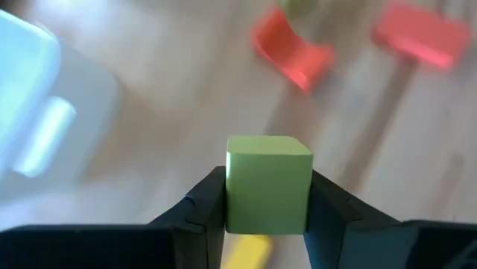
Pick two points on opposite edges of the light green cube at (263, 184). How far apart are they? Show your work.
Physical size ≈ 2.9 cm
Edge pixels: (226, 184), (310, 186)
Apparent size = √((310 - 226)² + (186 - 184)²) = 84 px
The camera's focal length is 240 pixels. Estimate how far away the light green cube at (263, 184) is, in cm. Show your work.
Distance from the camera = focal length · physical size / apparent size = 240 · 2.9 / 84 = 8.3 cm
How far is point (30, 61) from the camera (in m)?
0.25
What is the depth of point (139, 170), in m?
0.22
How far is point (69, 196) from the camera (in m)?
0.23
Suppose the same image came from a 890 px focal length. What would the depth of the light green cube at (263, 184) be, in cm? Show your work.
Distance from the camera = focal length · physical size / apparent size = 890 · 2.9 / 84 = 30.7 cm
